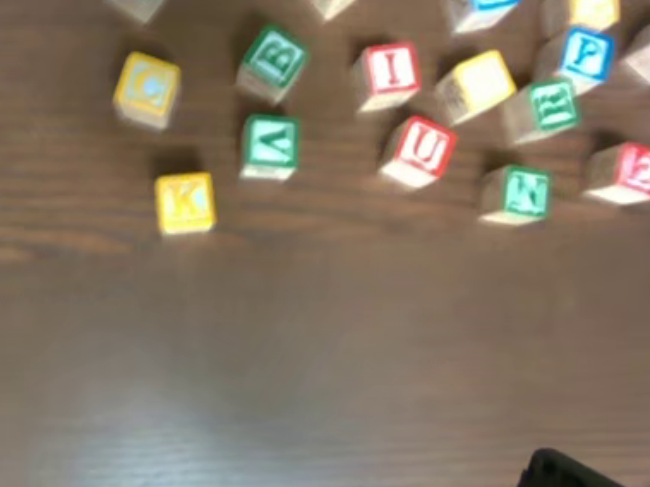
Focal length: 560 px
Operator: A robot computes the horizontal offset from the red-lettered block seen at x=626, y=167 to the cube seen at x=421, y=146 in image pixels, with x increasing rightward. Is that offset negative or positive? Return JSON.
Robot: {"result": "negative"}
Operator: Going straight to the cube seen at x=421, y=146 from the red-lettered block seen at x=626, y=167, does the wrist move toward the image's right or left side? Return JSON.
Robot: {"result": "left"}
